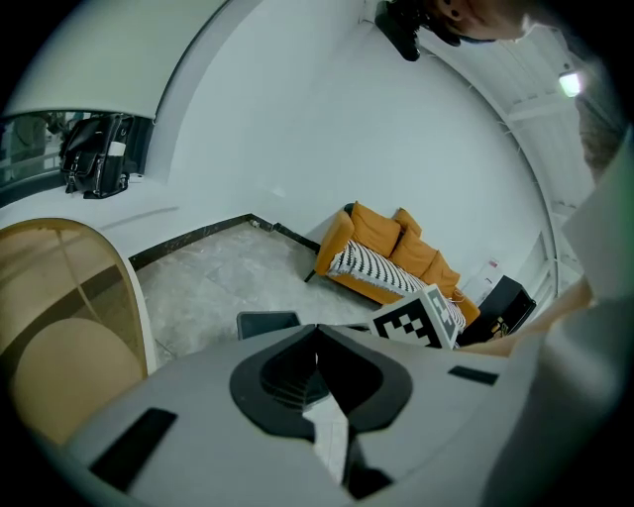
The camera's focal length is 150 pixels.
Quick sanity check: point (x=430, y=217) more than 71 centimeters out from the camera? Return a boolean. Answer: True
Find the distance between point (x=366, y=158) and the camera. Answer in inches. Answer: 47.1 inches.
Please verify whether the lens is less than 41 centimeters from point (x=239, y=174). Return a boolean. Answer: False
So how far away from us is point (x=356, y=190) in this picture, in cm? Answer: 132.4 centimeters.
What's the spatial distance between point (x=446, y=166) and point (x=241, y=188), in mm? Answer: 1952 millimeters.
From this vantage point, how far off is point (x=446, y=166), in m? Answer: 1.117 meters.
